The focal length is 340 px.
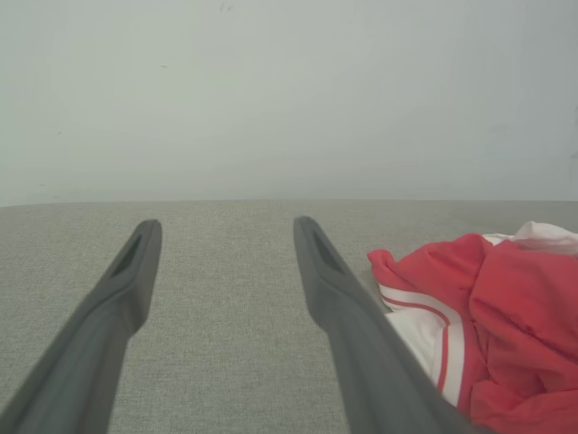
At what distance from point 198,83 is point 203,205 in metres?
0.243

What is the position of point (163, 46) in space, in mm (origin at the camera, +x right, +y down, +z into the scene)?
(-211, -289, 525)

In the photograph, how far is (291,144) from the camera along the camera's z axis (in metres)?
0.652

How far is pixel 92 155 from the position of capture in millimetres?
603

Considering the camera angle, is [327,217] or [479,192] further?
[479,192]

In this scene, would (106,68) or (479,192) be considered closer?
(106,68)

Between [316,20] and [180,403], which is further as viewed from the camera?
[316,20]

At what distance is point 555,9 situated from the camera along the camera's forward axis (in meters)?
0.601

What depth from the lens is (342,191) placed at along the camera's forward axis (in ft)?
2.380

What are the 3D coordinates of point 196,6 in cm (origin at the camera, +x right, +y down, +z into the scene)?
(-14.7, -34.0, 50.5)

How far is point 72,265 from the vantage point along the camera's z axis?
1.043 feet

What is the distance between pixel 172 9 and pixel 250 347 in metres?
0.523

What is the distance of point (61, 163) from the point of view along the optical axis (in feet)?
1.970

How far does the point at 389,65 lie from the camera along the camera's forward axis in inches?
23.77

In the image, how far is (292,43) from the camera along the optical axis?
0.558 metres

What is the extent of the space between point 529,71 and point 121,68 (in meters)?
0.742

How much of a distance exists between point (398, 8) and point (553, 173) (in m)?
0.515

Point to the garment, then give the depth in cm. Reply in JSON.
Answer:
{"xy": [531, 338], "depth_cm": 21.1}
